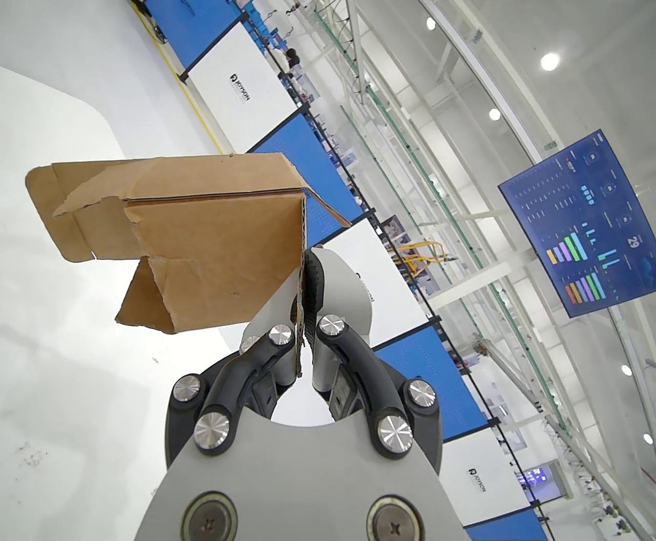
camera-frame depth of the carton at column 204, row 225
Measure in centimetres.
10.9 cm.
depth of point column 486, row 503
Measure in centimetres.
279.4 cm.
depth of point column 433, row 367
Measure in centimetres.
291.3 cm.
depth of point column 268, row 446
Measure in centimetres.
5.5 cm.
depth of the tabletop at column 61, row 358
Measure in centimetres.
26.1 cm.
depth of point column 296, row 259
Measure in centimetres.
12.3 cm.
